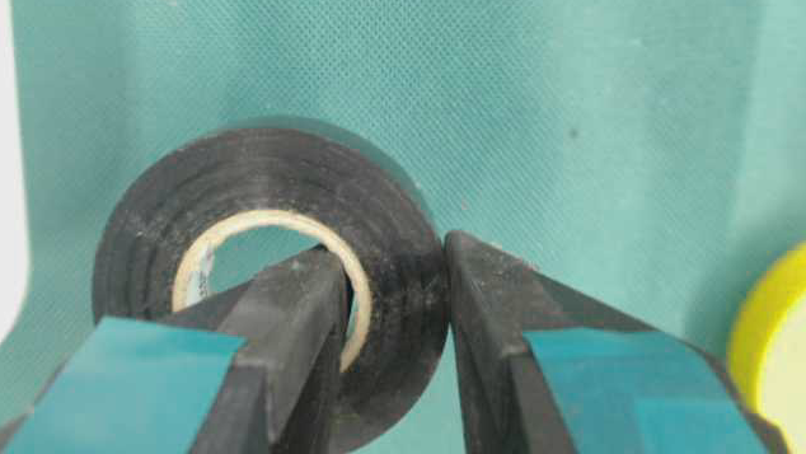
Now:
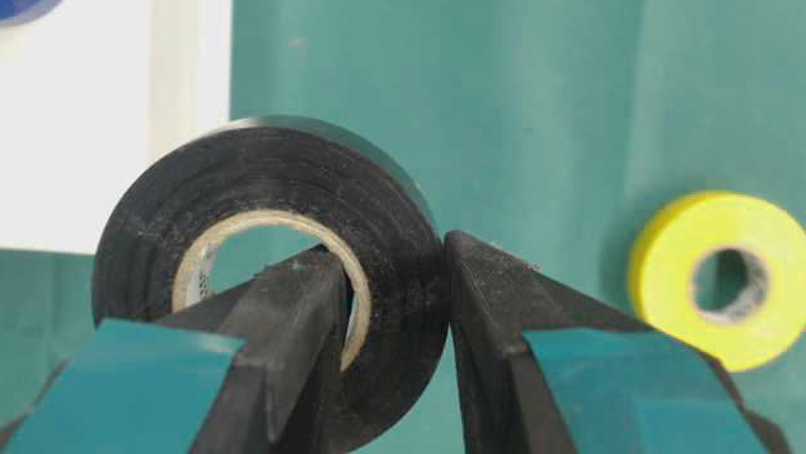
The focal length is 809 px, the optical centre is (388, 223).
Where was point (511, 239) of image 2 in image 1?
hidden
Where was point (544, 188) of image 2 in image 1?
[597, 221]
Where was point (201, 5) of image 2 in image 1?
out of view
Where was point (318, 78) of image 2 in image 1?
[210, 49]
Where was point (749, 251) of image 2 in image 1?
out of view
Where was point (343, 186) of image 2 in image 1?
moved
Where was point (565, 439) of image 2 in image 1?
on the gripper
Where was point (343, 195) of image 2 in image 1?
moved
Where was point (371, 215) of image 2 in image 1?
moved
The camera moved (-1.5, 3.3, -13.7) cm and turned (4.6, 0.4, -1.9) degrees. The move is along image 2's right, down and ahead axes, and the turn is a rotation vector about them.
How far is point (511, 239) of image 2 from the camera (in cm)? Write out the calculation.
Match in image 1: hidden, so can't triangulate
Depth ≈ 34.9 cm
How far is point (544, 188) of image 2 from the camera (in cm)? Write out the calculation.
Match in image 1: (597, 221)
Lens distortion: small
Corrected for the turn = (597, 221) rotated by (-4.6, -0.4, 1.9) degrees = (591, 293)
Disparity in y = 293 - 188 = 105 px
Pixels from centre = 293 - 223 = 70 px
Depth = (focal length · move down - pixels from centre · move ahead) / disparity = (809 · 3.3 - 70 · (-13.7)) / 105 = (2669.7 - (-959)) / 105 = 3628.7 / 105 = 34.6 cm
